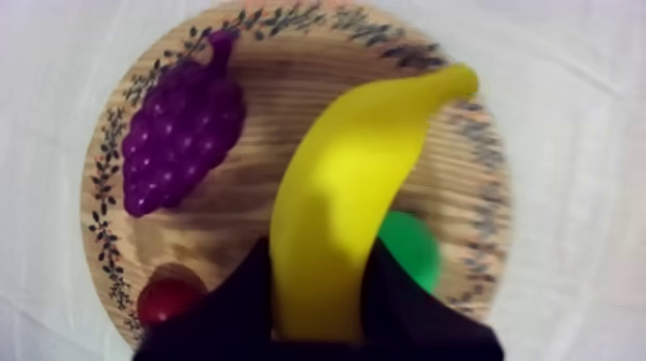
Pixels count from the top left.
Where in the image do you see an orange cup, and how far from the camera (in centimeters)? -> No orange cup in this image.
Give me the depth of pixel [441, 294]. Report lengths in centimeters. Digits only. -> 23.7
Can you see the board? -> Yes.
